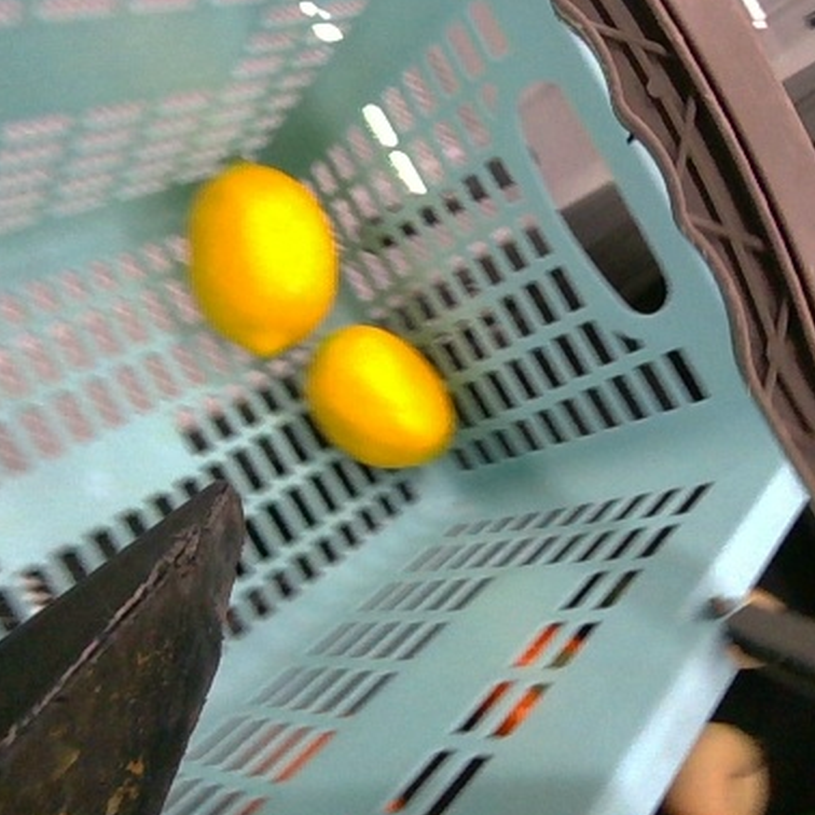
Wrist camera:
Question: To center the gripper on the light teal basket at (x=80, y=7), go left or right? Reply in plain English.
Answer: Left, I think.

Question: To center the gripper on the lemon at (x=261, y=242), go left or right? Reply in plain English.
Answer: Left, I think.

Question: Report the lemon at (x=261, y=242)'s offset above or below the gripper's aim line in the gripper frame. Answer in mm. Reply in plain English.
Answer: Shift 79mm down.

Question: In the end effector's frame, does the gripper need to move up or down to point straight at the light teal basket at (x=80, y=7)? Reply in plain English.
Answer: Move the gripper up.

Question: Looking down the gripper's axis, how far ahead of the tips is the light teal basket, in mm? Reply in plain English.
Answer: Estimated 195mm.

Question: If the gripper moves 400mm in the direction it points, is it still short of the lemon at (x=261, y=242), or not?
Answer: No.

